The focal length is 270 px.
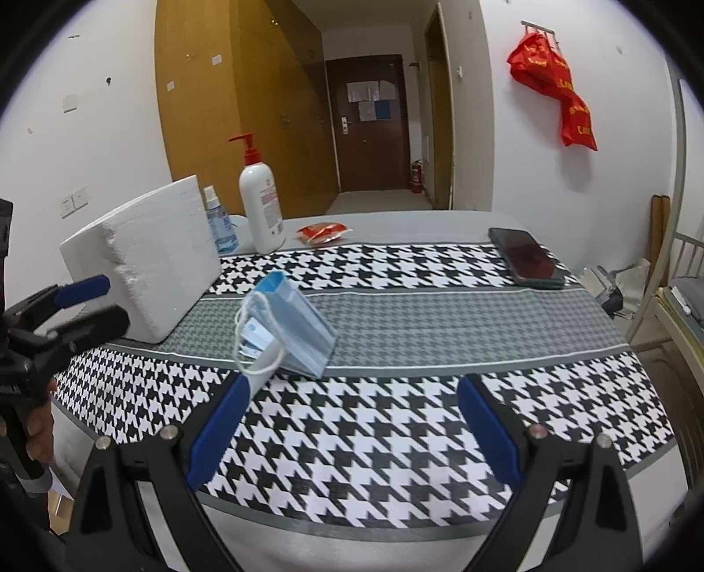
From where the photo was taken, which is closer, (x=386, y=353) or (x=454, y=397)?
(x=454, y=397)

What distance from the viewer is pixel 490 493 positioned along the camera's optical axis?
11.6 cm

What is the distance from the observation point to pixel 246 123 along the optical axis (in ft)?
3.899

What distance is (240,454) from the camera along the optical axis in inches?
6.16

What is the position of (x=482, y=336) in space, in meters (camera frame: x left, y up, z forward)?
(-0.119, -0.034, 0.226)

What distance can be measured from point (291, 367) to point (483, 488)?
0.174m

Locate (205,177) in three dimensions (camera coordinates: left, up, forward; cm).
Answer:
(88.5, 73.6, 132.5)

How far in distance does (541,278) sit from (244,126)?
154.5cm

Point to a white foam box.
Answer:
(145, 260)

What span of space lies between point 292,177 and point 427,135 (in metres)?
1.740

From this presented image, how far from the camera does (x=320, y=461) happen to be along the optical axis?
152mm

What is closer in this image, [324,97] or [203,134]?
[203,134]

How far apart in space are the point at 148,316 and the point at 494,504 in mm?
356

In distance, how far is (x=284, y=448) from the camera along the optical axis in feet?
0.529

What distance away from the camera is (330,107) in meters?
3.019

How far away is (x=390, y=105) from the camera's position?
2.920 metres

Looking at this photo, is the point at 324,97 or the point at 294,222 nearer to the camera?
the point at 294,222

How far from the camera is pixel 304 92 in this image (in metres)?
2.030
